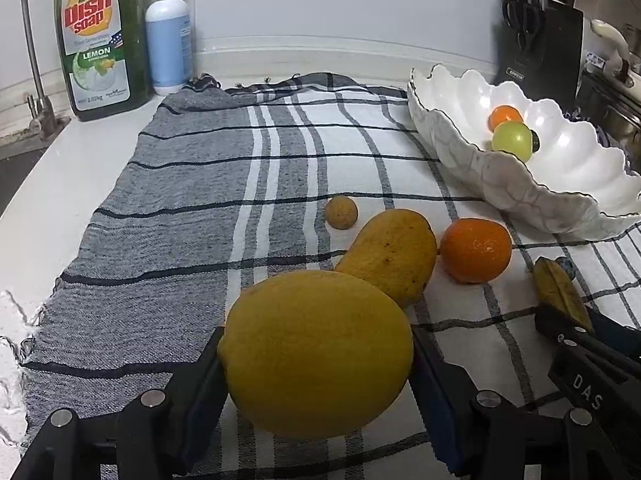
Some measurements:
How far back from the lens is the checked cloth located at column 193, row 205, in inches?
9.3 inches
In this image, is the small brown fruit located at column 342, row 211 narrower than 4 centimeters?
yes
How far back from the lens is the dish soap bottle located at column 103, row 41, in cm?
27.5 centimeters
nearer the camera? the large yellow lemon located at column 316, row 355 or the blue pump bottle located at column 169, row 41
the large yellow lemon
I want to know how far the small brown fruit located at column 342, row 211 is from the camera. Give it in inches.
8.7 inches
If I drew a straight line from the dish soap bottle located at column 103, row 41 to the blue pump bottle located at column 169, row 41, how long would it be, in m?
0.088 meters
